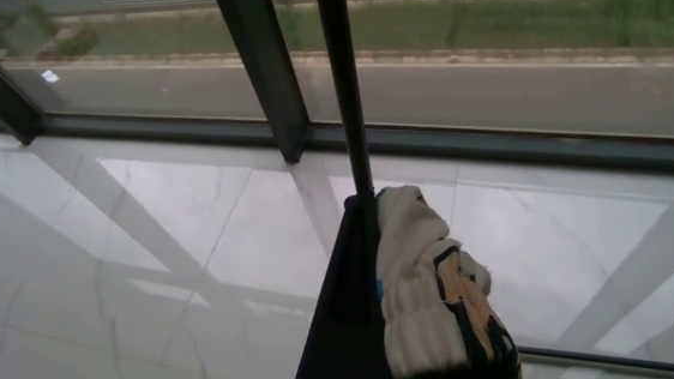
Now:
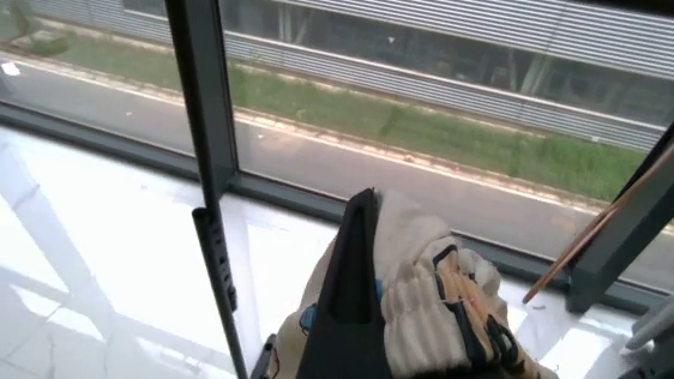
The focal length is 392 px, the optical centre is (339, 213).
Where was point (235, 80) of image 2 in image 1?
[286, 24]
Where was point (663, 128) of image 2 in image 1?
out of view
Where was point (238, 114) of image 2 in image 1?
[297, 61]
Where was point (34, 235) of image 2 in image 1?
[138, 240]
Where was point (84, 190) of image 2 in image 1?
[166, 183]
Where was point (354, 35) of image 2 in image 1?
out of view
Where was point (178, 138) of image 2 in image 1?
[238, 105]
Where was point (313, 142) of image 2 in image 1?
[389, 69]
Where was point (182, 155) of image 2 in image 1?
[248, 121]
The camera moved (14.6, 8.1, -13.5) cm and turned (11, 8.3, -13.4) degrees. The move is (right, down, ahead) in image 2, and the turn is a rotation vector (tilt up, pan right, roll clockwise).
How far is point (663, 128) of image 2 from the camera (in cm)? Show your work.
Same point in image 1: out of view, so can't triangulate
Depth by eye ≈ 108.2 cm
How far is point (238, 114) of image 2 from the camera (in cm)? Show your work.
Same point in image 1: (297, 61)
Lens distortion: small
Without the rotation = (297, 61) rotated by (-11, -8.3, 13.4) degrees = (270, 128)
Disparity in x = 270 − 238 = 32 px
Pixels from centre = 270 − 339 = -69 px
Depth = (focal length × move right − pixels from centre × move ahead) / disparity = (392 × 14.6 − (-69) × (-13.5)) / 32 = (5723.2 − 931.5) / 32 = 4791.7 / 32 = 149.7 cm
